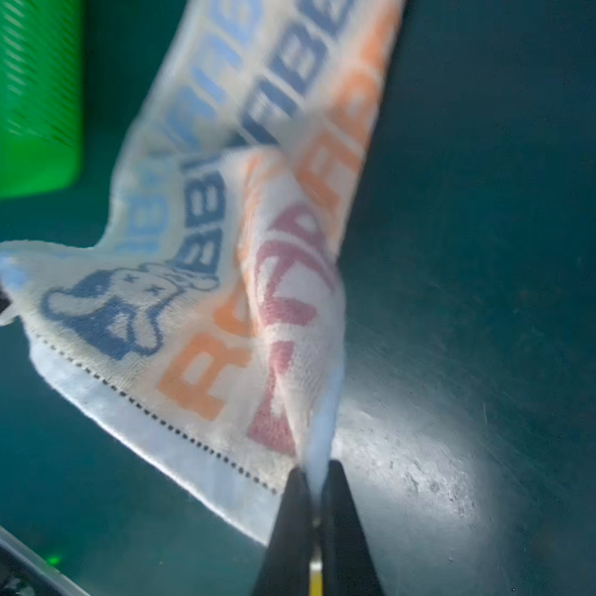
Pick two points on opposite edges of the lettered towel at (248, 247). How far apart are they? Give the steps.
True size ≈ 23.2 cm
Endpoints: (103, 427), (383, 81)
Size in the image = sqrt((383 - 103)^2 + (427 - 81)^2) = 445 px
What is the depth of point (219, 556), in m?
0.34
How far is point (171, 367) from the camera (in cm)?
14.1
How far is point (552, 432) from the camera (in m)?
0.22
